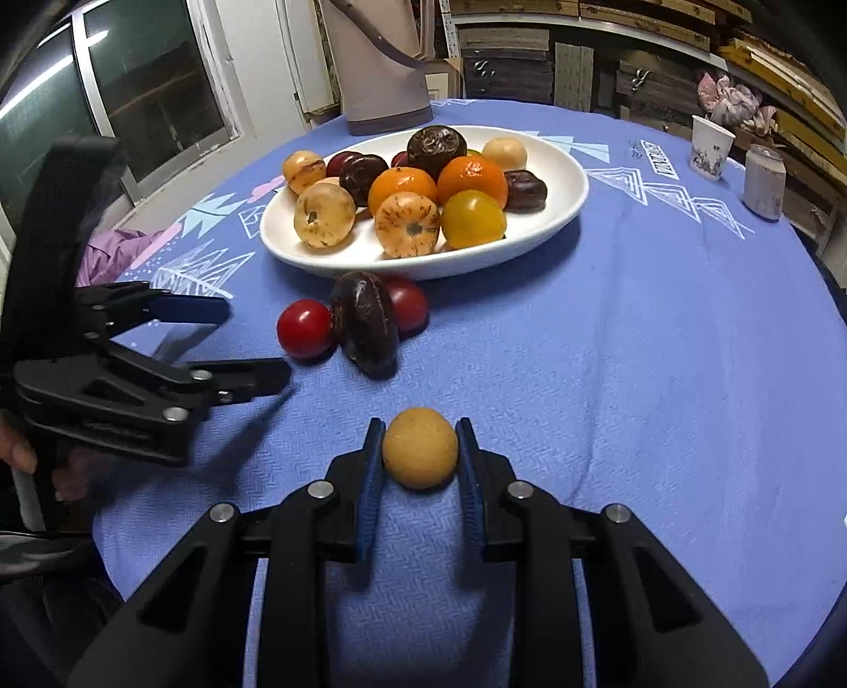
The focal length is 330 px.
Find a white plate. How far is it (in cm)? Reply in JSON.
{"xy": [567, 212], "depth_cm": 15.7}
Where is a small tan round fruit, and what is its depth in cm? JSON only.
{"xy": [420, 449], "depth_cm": 10.2}
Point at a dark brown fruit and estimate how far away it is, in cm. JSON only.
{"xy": [366, 320], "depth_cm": 13.4}
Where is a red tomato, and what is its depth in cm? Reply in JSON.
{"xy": [306, 328], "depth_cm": 15.0}
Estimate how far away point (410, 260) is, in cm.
14.8
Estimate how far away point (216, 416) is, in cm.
15.2
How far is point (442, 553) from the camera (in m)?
0.100
